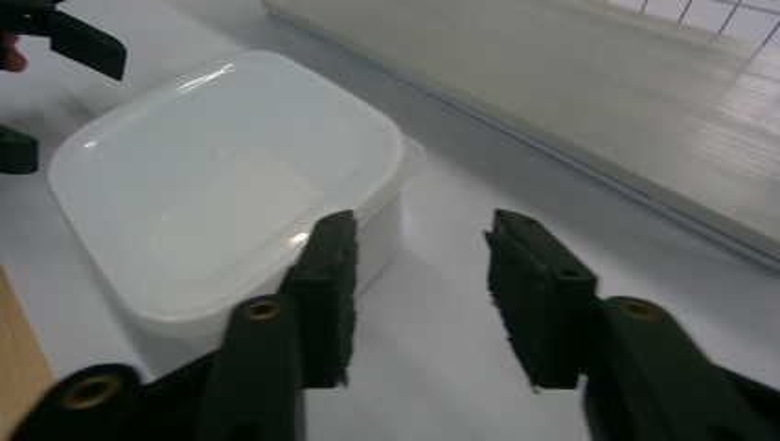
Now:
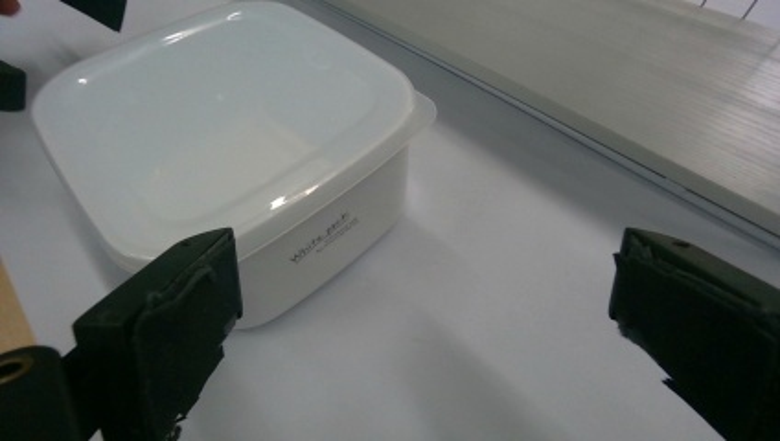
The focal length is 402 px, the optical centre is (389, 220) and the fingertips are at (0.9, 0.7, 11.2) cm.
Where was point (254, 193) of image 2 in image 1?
[266, 243]
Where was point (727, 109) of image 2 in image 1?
[706, 126]
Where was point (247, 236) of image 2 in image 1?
[262, 287]
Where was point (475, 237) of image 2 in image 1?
[469, 265]
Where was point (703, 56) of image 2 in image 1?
[682, 73]
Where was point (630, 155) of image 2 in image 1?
[615, 177]
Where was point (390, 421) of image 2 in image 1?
out of view
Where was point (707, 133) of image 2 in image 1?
[687, 152]
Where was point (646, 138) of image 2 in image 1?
[630, 161]
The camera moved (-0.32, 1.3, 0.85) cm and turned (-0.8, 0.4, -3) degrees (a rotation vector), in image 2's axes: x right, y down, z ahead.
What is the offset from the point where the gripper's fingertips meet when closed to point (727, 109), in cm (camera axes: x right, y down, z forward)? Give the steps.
In image 1: (706, 126)
Lens distortion: small
With the camera's turn undone = (706, 126) rotated by (0.8, -0.4, 3) degrees = (707, 137)
Parallax in y = 137 - 109 = 28 px
Pixels from centre = 137 - 220 = -83 px
Depth = (focal length · move down - pixels from centre · move ahead) / parallax = (402 · 1.3 - (-83) · 0.85) / 28 = (522.6 - (-70.55)) / 28 = 593.15 / 28 = 21.2 cm
Right of the camera ≈ 18.1 cm
Down from the camera ≈ -5.9 cm
From the fingertips = (right, down, depth) - fingertips = (18.1, -5.9, 21.2) - (0.9, 0.7, 11.2) = (17.2, -6.6, 10.0) cm
Is that point where the fingertips would close? no
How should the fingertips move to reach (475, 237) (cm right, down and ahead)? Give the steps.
In image 1: (469, 265)
Lens distortion: small
With the camera's turn undone = (469, 265) rotated by (0.8, -0.4, 3) degrees = (464, 263)
Parallax in y = 263 - 237 = 26 px
Pixels from centre = 263 - 220 = 43 px
Depth = (focal length · move down - pixels from centre · move ahead) / parallax = (402 · 1.3 - 43 · 0.85) / 26 = (522.6 - 36.55) / 26 = 486.05 / 26 = 18.7 cm
Right of the camera = (x - centre x) · depth / focal length = (475 - 389) · 18.7 / 402 = 4.0 cm
Down from the camera = (y - centre y) · depth / focal length = (237 - 220) · 18.7 / 402 = 0.8 cm
From the fingertips = (right, down, depth) - fingertips = (4.0, 0.8, 18.7) - (0.9, 0.7, 11.2) = (3.1, 0.1, 7.5) cm
Is that point where the fingertips would close? no
